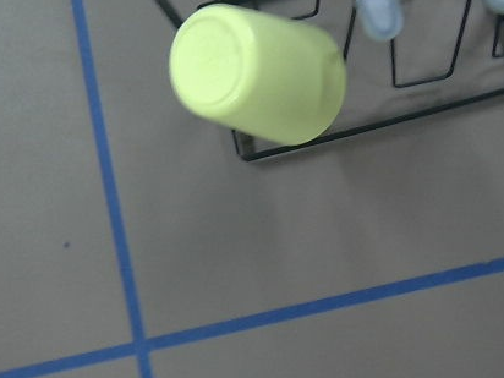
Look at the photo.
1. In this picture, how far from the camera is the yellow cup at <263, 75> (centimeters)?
28
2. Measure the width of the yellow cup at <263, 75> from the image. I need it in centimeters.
6
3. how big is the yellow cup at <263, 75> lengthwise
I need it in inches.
4
